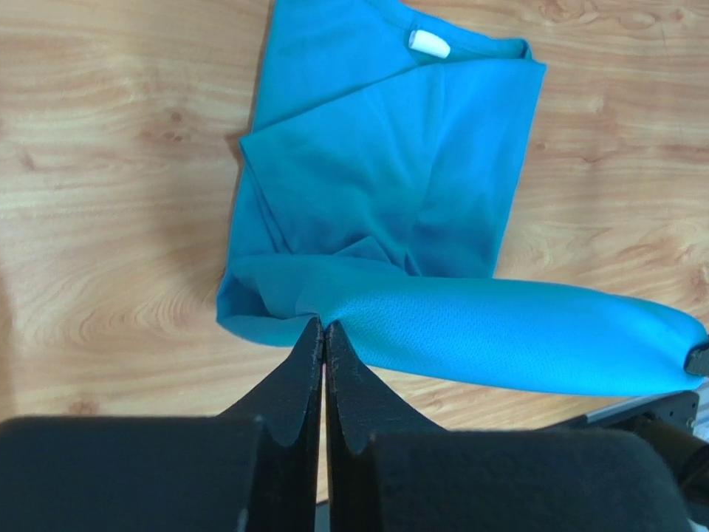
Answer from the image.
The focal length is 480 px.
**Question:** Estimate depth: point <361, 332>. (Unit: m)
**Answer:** 0.156 m

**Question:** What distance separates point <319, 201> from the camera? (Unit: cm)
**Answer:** 30.4 cm

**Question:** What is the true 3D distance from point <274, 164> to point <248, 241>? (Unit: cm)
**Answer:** 4.9 cm

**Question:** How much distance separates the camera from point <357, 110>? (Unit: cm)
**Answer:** 30.1 cm

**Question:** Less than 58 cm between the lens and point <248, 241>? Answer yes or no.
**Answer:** yes

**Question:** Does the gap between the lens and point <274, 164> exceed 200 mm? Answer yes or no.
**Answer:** yes

